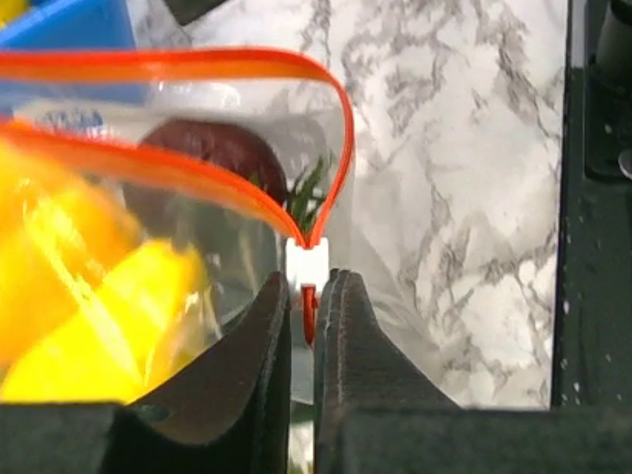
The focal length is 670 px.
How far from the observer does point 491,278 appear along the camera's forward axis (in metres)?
0.396

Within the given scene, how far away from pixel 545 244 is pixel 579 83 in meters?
0.143

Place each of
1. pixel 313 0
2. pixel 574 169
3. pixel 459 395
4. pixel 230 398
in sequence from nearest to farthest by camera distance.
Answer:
pixel 230 398 < pixel 459 395 < pixel 574 169 < pixel 313 0

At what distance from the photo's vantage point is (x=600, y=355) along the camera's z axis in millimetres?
361

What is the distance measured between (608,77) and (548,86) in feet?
0.140

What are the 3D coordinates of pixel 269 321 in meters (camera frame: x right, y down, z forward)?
(-0.008, 0.014, 0.111)

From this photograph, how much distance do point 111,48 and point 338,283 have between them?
369 mm

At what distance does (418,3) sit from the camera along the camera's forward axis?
55.1 centimetres

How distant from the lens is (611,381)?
352 millimetres

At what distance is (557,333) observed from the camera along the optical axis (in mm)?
373

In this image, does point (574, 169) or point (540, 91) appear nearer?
point (574, 169)

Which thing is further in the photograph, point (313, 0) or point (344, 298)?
point (313, 0)

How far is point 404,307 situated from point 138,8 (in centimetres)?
38.3

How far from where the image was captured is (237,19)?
1.865ft

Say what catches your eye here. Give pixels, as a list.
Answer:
- zipper [72, 59]

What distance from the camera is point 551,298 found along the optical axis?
383mm

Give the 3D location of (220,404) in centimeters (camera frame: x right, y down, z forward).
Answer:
(-1.1, 1.9, 7.9)

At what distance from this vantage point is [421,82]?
497 millimetres
